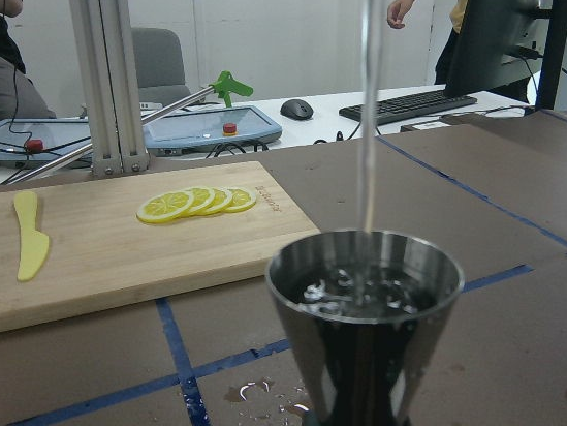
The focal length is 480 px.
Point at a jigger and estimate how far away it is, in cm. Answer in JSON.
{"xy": [360, 364], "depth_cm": 12.2}
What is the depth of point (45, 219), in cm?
47.8
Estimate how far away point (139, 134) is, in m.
0.616
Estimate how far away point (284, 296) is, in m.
0.140
